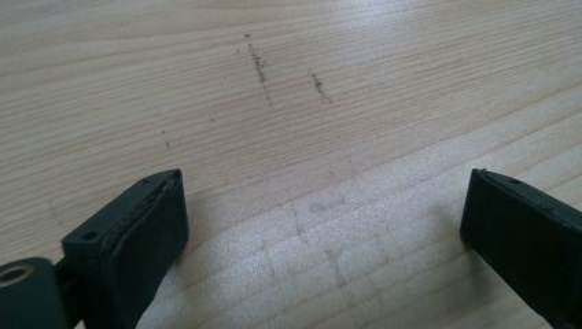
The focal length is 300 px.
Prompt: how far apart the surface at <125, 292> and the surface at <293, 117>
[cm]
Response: Measured in 3D, the distance from the surface at <125, 292> to the surface at <293, 117> is 8.1 centimetres.

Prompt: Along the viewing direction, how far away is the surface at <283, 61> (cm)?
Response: The surface at <283, 61> sits 13.1 centimetres from the camera.

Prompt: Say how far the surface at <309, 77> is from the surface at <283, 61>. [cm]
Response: The estimated distance from the surface at <283, 61> to the surface at <309, 77> is 1.5 centimetres.

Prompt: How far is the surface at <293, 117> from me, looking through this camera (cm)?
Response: Along the camera's viewing axis, the surface at <293, 117> is 11.9 centimetres out.

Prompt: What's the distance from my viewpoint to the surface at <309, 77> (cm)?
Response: The picture puts the surface at <309, 77> at a depth of 12.7 centimetres.

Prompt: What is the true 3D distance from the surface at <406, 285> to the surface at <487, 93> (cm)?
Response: The surface at <406, 285> and the surface at <487, 93> sit about 8.6 centimetres from each other.

